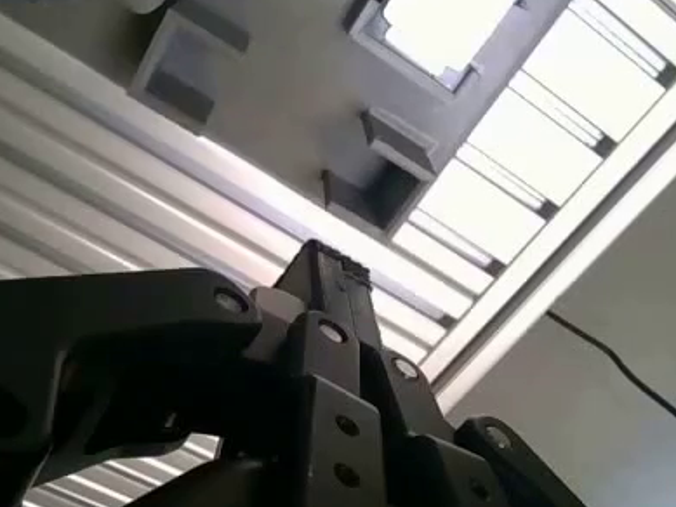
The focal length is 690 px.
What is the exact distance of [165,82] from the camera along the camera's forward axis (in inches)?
11.54

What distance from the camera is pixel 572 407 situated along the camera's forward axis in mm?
1492

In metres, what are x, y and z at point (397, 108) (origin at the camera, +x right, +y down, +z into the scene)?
(0.026, -0.065, 0.318)

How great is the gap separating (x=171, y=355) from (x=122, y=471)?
0.360m

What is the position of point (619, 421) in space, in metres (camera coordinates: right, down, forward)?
(0.618, 0.370, 1.512)

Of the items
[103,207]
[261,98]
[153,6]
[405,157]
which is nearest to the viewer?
[153,6]

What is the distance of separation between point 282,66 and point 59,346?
0.245 meters

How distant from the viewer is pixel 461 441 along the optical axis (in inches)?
4.46

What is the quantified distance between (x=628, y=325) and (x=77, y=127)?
1.305 metres

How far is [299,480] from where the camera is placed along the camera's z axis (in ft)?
0.247

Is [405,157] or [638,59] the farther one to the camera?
[638,59]

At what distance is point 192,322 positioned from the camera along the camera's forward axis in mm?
97

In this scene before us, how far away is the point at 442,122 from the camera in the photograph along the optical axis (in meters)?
0.322

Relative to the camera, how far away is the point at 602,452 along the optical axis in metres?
1.564

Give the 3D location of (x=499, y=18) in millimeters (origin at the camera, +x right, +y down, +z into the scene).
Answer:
(65, -95, 289)

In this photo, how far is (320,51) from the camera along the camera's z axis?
11.99 inches

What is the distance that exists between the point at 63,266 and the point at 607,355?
4.068 feet

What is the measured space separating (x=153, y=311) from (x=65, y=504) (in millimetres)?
399

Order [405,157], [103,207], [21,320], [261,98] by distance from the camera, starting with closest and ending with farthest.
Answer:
[21,320] < [405,157] < [261,98] < [103,207]

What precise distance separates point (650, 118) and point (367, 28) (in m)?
0.145

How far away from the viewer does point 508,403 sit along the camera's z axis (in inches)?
58.36

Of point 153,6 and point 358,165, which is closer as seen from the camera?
point 153,6

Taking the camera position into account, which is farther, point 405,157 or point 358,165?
point 358,165
